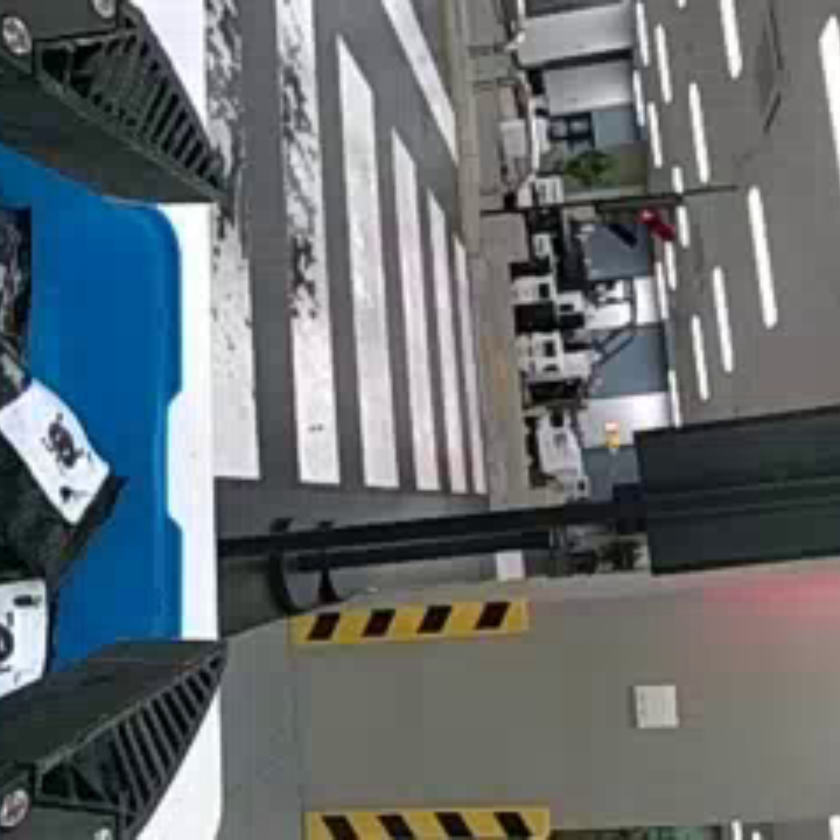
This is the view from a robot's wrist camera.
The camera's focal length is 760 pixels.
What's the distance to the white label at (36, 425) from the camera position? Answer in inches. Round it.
About 15 inches.
